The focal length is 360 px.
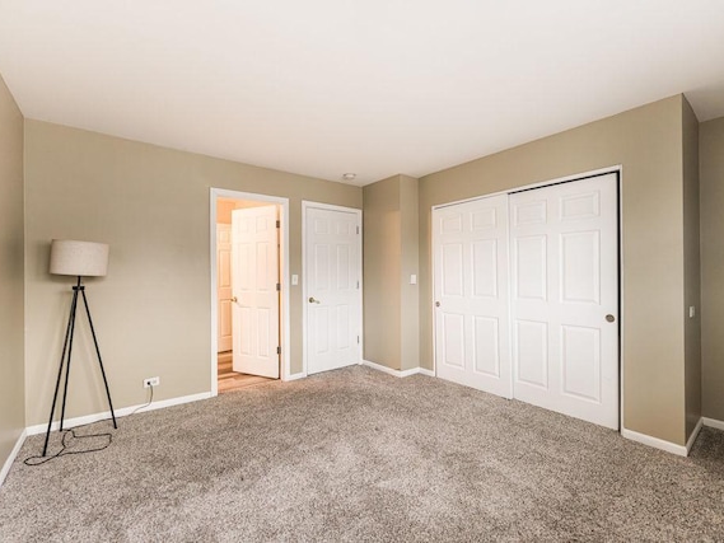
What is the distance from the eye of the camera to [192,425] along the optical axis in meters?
2.98

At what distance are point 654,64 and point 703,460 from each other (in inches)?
100.0

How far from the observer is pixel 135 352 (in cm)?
323

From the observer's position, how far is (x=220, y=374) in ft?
14.9

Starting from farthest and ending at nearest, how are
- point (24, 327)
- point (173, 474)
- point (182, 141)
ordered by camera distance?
point (182, 141), point (24, 327), point (173, 474)

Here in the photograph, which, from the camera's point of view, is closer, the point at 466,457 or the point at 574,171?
the point at 466,457

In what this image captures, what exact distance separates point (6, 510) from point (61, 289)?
1.59 m

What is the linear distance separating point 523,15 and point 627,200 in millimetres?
1693

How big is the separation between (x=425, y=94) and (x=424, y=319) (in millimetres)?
2726

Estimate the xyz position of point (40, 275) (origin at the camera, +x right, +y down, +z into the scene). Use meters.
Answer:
(-2.53, 0.03, 2.84)

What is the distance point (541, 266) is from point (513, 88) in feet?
5.26

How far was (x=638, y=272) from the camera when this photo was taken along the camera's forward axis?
102 inches

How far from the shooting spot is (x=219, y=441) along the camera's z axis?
2.68 meters

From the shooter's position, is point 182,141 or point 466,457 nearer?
point 466,457

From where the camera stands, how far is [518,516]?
5.94 feet

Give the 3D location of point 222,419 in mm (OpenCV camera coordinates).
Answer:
(-1211, 1279, 3107)

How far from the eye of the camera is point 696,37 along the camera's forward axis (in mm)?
1851

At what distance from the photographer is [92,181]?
3.07m

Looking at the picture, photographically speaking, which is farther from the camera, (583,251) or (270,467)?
(583,251)

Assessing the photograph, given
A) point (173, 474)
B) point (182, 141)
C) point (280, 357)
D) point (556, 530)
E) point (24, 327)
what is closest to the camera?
point (556, 530)

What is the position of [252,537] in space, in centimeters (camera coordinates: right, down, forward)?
(-52, 126, 170)

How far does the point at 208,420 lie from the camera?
308 cm

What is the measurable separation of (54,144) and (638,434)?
506cm
